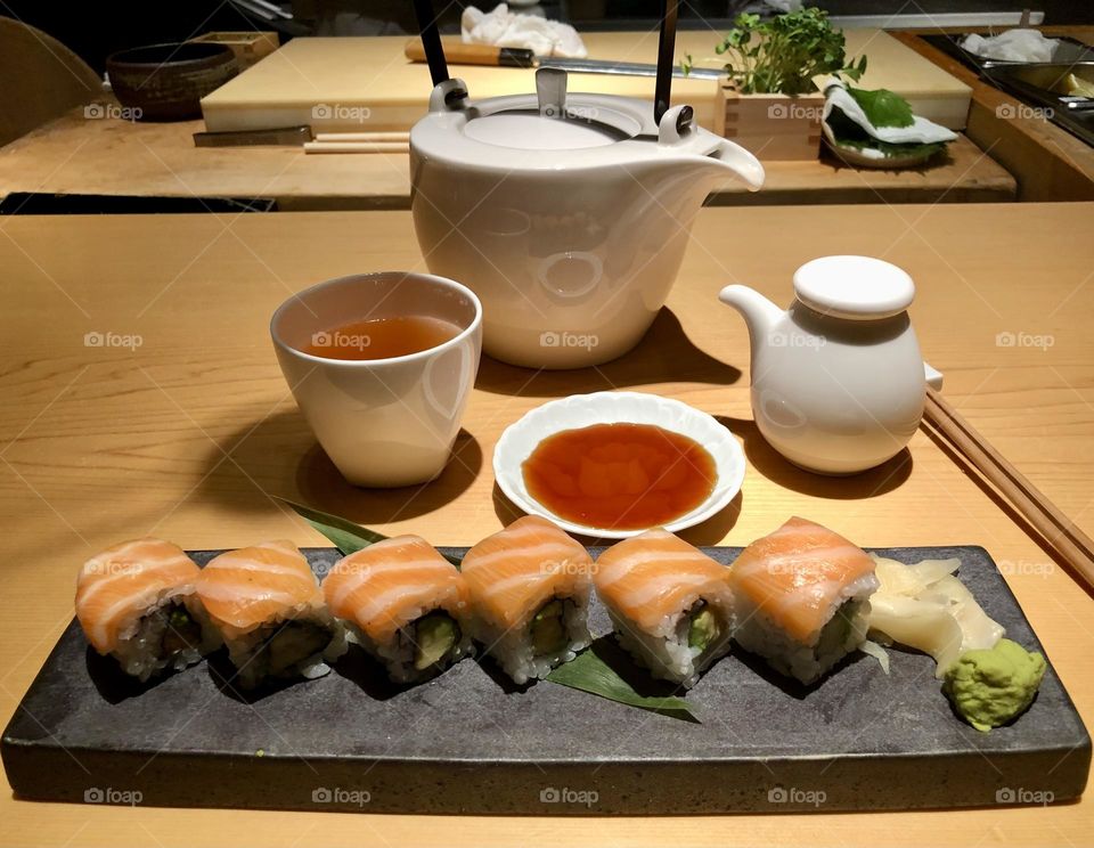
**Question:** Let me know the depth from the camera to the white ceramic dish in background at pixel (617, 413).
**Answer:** Approximately 603 millimeters.

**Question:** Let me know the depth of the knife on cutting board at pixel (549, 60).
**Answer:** Approximately 1082 millimeters.

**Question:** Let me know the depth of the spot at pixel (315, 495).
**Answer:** Approximately 573 millimeters.

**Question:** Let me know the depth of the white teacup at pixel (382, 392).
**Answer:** Approximately 529 millimeters.

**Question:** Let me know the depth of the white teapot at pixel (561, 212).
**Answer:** Approximately 583 millimeters.

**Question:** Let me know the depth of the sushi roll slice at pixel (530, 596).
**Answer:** Approximately 471 millimeters.

